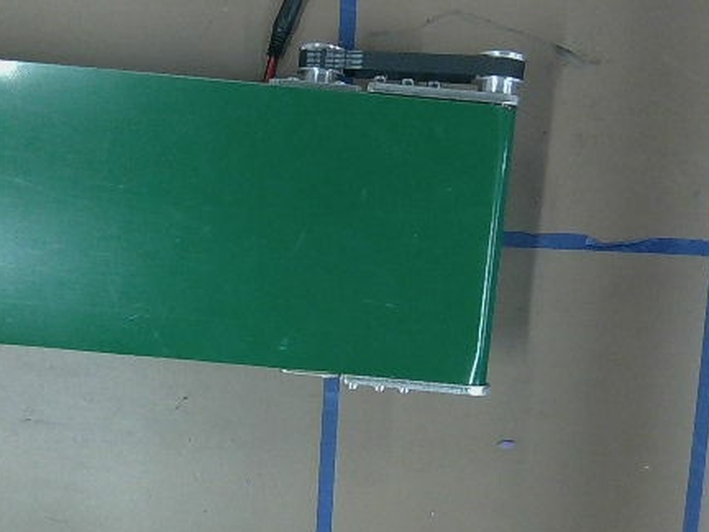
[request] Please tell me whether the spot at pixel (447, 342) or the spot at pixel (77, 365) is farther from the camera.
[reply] spot at pixel (77, 365)
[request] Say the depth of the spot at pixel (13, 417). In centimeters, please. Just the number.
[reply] 47.7
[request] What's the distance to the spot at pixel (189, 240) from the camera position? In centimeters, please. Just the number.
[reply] 40.5
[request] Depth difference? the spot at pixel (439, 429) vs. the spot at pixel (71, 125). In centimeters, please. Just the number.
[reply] 8.2
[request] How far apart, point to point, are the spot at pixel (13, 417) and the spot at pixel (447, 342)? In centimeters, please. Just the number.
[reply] 28.2
